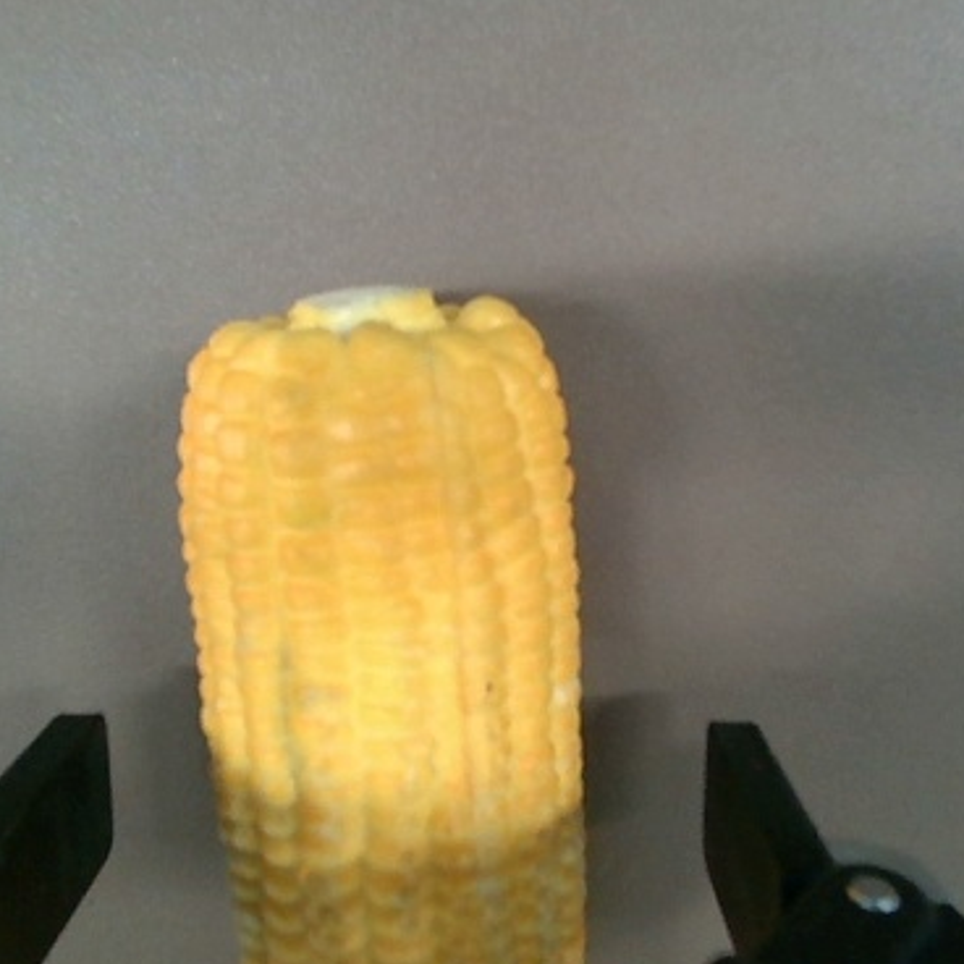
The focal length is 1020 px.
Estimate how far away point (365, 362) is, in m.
0.119
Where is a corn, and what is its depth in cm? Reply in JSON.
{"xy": [375, 451], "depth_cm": 11.7}
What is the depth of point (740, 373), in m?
0.156
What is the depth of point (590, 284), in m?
0.155
